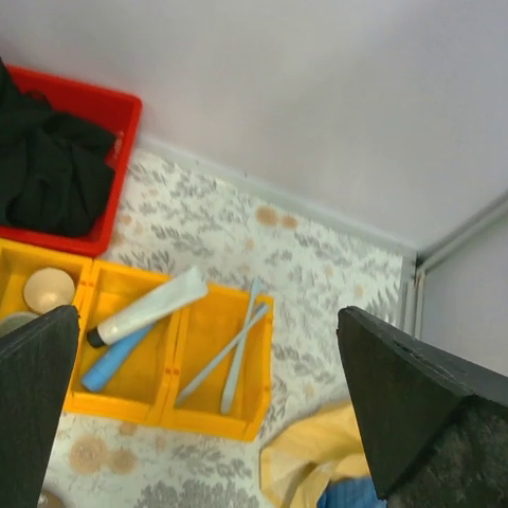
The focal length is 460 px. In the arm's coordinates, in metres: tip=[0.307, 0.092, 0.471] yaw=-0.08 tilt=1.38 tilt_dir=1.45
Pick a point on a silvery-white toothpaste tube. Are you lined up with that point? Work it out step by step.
Silvery-white toothpaste tube: at (184, 288)
Going straight down, the gripper lands at: (127, 456)
Offset right in the picture ≈ 0.048 m
Offset up in the picture ≈ 0.183 m
Picture right, in the arm's axes = (cos(yaw), sin(yaw)) = (cos(-0.08), sin(-0.08)) = (0.997, -0.080)
Picture up, in the arm's axes = (-sin(yaw), cos(yaw)) = (0.080, 0.997)
Move = offset right × picture right + offset up × picture up = 0.048 × (0.997, -0.080) + 0.183 × (0.080, 0.997) = (0.062, 0.179) m
Goal = tip + move = (0.307, 0.092) + (0.062, 0.179) = (0.369, 0.271) m
Length of the move = √(0.062² + 0.179²) = 0.189 m
Lined up (within 0.02 m)? 0.189 ≥ 0.02, so no
